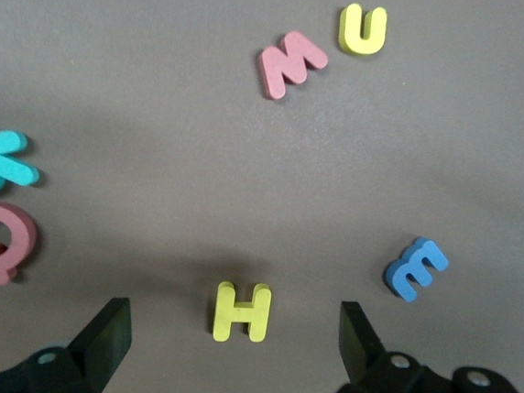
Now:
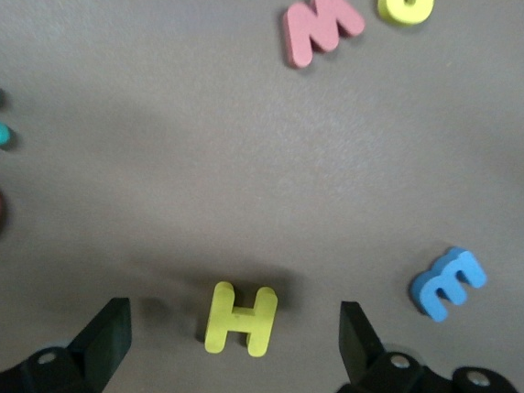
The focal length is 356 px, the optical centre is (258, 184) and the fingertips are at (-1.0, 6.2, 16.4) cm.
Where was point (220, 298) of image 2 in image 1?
[223, 295]
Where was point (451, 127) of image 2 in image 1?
[409, 137]
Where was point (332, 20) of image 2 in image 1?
[300, 58]
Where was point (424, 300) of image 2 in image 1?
[396, 284]
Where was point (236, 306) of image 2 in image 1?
[237, 302]
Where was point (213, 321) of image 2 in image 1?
[219, 315]
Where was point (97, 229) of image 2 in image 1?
[116, 244]
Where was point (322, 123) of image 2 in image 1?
[299, 142]
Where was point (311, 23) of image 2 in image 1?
[282, 62]
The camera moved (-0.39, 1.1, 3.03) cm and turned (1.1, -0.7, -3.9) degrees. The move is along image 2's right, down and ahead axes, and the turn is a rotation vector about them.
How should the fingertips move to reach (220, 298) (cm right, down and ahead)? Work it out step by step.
Match in image 1: (223, 295)
Lens distortion: small
Corrected for the turn = (223, 295) rotated by (-1.1, 0.7, 3.9) degrees = (219, 300)
Disparity in y = 300 − 298 = 2 px, too small to triangulate
Depth ≈ 15.3 cm
Right of the camera = (x − centre x) × depth / focal length = (220 − 258) × 15.3 / 356 = -1.6 cm
Down from the camera = (y − centre y) × depth / focal length = (298 − 184) × 15.3 / 356 = 4.9 cm
From the fingertips = (right, down, depth) − fingertips = (-1.6, 4.9, 15.3) − (-1.0, 6.2, 16.4) = (-0.6, -1.3, -1.1) cm
Would closing now pinch that exact spot? maybe
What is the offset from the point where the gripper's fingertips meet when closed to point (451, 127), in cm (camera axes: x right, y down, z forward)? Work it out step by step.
Match in image 1: (409, 137)
Lens distortion: small
Corrected for the turn = (409, 137) rotated by (-1.1, 0.7, 3.9) degrees = (416, 154)
Disparity in x = 416 − 451 = -35 px
Pixels from centre = 416 − 258 = 158 px
Depth = (focal length × move right − pixels from centre × move ahead) / disparity = (356 × (-0.39) − 158 × 3.03) / (-35) = (-138.84 − 478.74) / (-35) = -617.58 / (-35) = 17.6 cm
Right of the camera = (x − centre x) × depth / focal length = (451 − 258) × 17.6 / 356 = 9.5 cm
Down from the camera = (y − centre y) × depth / focal length = (127 − 184) × 17.6 / 356 = -2.8 cm
From the fingertips = (right, down, depth) − fingertips = (9.5, -2.8, 17.6) − (-1.0, 6.2, 16.4) = (10.5, -9.0, 1.2) cm
Would closing now pinch that exact spot? no
